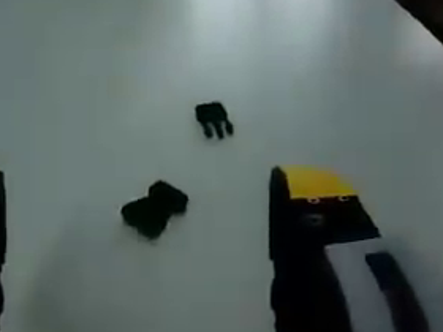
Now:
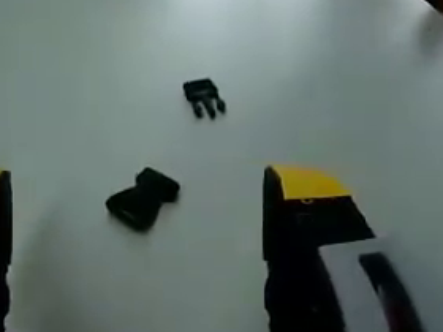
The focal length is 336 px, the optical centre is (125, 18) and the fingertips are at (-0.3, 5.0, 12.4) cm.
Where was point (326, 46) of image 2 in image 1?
[334, 74]
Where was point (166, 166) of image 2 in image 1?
[176, 180]
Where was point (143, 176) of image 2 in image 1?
[155, 188]
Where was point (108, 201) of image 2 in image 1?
[122, 209]
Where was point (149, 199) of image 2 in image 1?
[159, 210]
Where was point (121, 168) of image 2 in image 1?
[130, 182]
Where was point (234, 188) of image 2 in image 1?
[241, 201]
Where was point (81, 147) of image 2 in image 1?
[96, 160]
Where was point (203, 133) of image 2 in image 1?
[212, 152]
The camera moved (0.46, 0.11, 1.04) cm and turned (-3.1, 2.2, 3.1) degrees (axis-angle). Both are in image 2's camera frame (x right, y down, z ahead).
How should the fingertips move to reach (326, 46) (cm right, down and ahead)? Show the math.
In image 1: (334, 74)
Lens distortion: too large to triangulate
Depth by eye: about 23.8 cm
Right of the camera: about 16.4 cm
Down from the camera: about 2.3 cm
Offset = (right, down, depth) - fingertips = (16.4, 2.3, 23.8) - (-0.3, 5.0, 12.4) = (16.7, -2.7, 11.4) cm
Is that point where the fingertips would close? no
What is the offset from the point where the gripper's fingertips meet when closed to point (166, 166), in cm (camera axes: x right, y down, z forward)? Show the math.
In image 1: (176, 180)
Lens distortion: too large to triangulate
Depth by eye: about 15.7 cm
Right of the camera: about 2.0 cm
Down from the camera: about 7.5 cm
Offset = (right, down, depth) - fingertips = (2.0, 7.5, 15.7) - (-0.3, 5.0, 12.4) = (2.3, 2.5, 3.3) cm
Is that point where the fingertips would close? no
